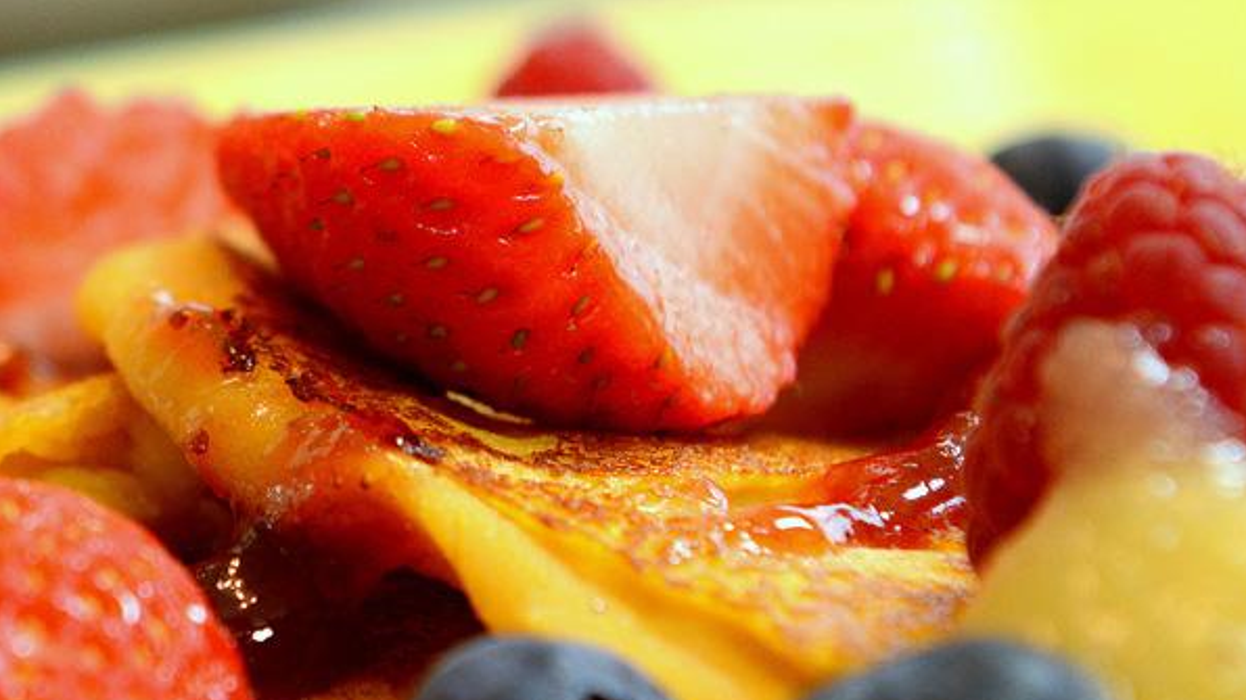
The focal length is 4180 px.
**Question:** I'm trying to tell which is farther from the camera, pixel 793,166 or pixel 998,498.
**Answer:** pixel 793,166

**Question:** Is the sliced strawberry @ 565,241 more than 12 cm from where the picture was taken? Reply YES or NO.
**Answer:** YES

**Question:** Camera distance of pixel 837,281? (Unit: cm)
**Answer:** 21.7

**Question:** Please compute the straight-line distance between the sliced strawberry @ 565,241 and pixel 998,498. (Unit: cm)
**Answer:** 2.8

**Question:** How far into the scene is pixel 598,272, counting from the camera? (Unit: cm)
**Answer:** 20.1

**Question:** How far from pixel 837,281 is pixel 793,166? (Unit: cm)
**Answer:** 0.8

